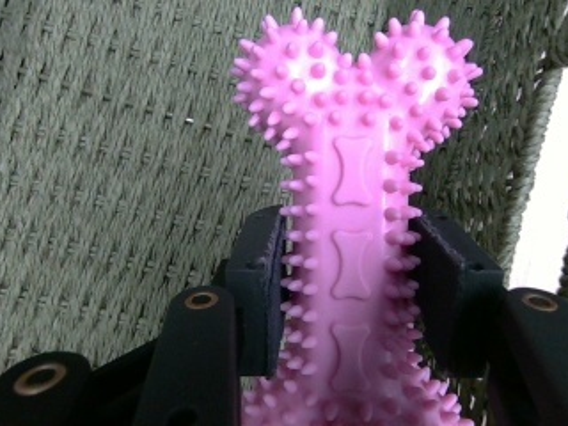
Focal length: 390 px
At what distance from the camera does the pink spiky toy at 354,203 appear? 71 mm
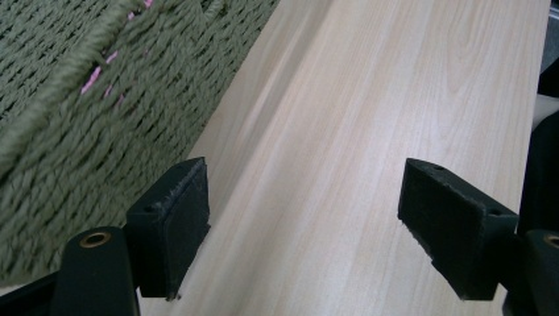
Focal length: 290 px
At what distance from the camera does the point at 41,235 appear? 111 mm
